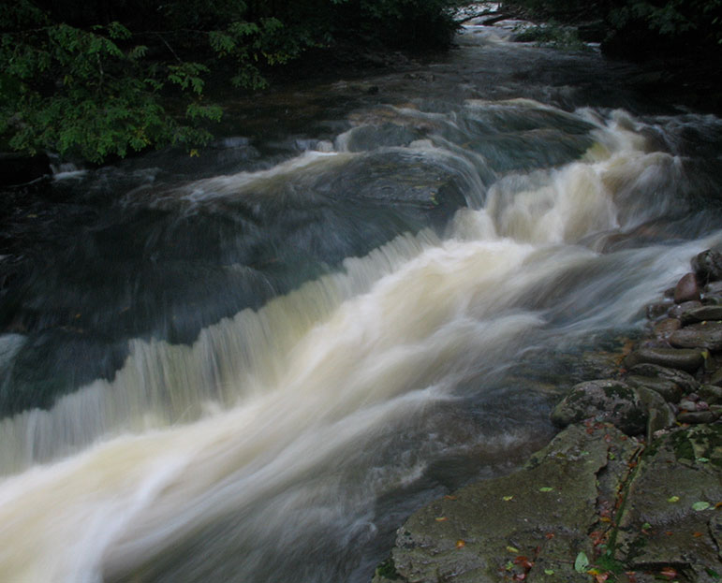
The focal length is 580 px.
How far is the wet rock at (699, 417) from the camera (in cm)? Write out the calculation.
Edge pixels: (676, 419), (721, 415)
True size ≈ 32.3 cm
Apparent size = sqrt((721 - 676)^2 + (419 - 415)^2) = 45 px
Distance = focal length * true size / apparent size = 580 * 32.3 / 45 = 416.3 cm
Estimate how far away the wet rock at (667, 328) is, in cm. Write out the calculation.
Edge pixels: (655, 336), (678, 318)
True size ≈ 28.0 cm
Apparent size = sqrt((678 - 655)^2 + (336 - 318)^2) = 29 px
Distance = focal length * true size / apparent size = 580 * 28.0 / 29 = 560.0 cm
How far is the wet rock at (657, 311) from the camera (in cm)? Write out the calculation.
Edge pixels: (645, 312), (672, 306)
True size ≈ 28.0 cm
Apparent size = sqrt((672 - 645)^2 + (312 - 306)^2) = 28 px
Distance = focal length * true size / apparent size = 580 * 28.0 / 28 = 580.0 cm
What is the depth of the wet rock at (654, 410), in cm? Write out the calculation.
Edge pixels: (639, 386), (650, 441)
True size ≈ 41.0 cm
Apparent size = sqrt((650 - 639)^2 + (441 - 386)^2) = 56 px
Distance = focal length * true size / apparent size = 580 * 41.0 / 56 = 424.6 cm
